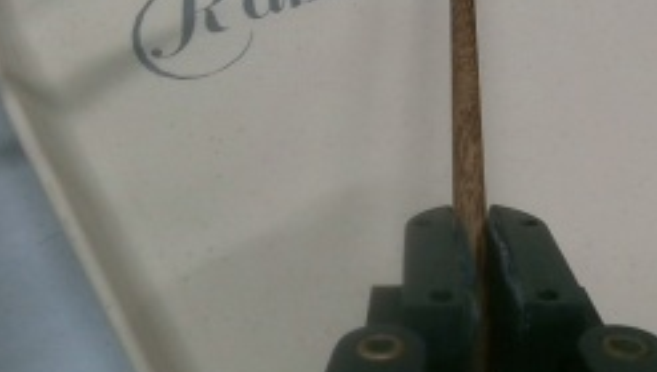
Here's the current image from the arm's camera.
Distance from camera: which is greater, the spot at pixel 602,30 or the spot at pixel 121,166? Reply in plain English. Depth comparison of the spot at pixel 602,30 and the spot at pixel 121,166: the farther is the spot at pixel 602,30.
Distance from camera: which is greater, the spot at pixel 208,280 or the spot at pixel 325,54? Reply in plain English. Depth comparison of the spot at pixel 208,280 and the spot at pixel 325,54: the farther is the spot at pixel 325,54.
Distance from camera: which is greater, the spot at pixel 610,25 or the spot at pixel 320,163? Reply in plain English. Depth comparison of the spot at pixel 610,25 and the spot at pixel 320,163: the farther is the spot at pixel 610,25.
